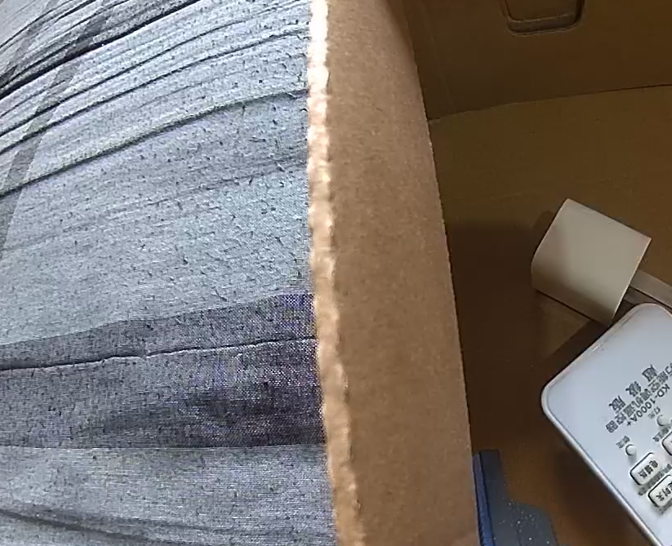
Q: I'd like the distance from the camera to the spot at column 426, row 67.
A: 17.1 cm from the camera.
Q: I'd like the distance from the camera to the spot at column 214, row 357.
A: 18.1 cm from the camera.
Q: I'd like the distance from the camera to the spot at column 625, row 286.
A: 12.1 cm from the camera.
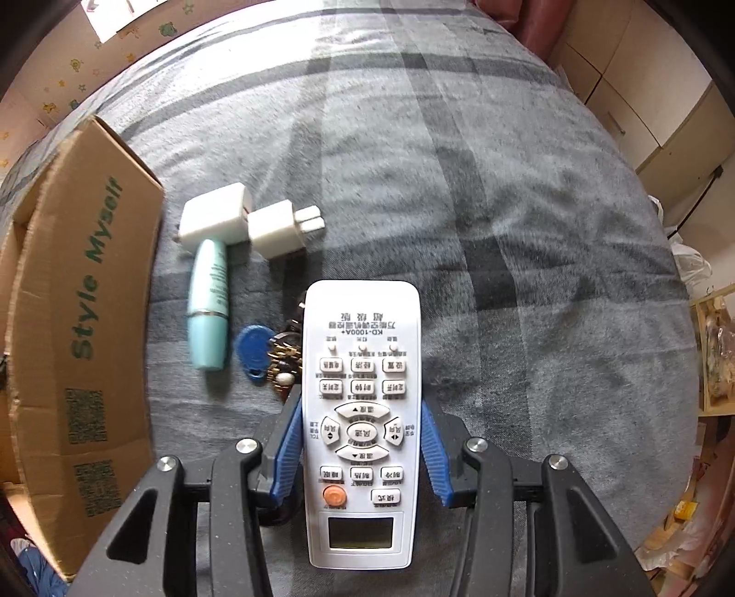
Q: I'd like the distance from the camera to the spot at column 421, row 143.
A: 18.8 cm from the camera.
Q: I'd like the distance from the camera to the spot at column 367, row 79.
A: 21.9 cm from the camera.
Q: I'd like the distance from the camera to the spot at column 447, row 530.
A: 12.4 cm from the camera.
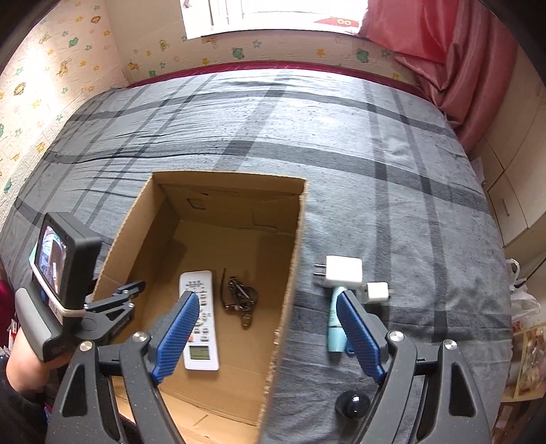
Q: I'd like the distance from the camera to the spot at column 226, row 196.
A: 26.4 cm from the camera.
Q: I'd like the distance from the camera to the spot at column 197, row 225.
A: 33.4 cm from the camera.
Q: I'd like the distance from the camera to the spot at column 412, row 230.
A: 30.5 cm from the camera.
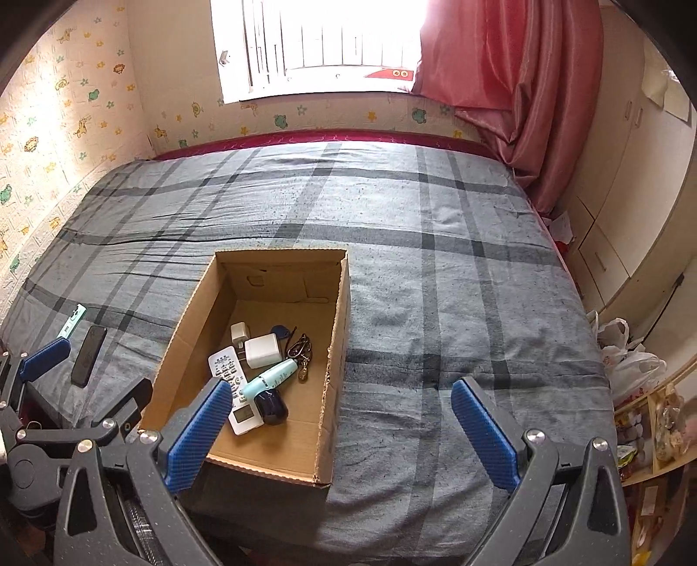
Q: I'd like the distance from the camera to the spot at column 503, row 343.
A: 37.9 cm from the camera.
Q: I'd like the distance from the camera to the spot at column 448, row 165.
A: 75.7 cm from the camera.
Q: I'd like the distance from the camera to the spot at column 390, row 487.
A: 26.5 cm from the camera.
